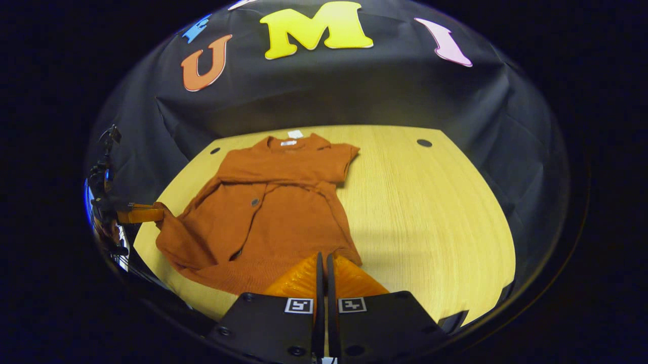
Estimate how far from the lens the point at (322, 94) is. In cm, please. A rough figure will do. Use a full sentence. The estimated depth of the point at (322, 94) from the camera is 48 centimetres.
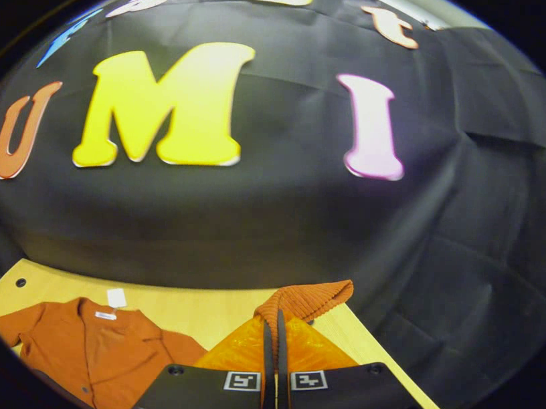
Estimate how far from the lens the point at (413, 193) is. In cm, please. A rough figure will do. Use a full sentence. The estimated depth of the point at (413, 193) from the camera is 51 centimetres.
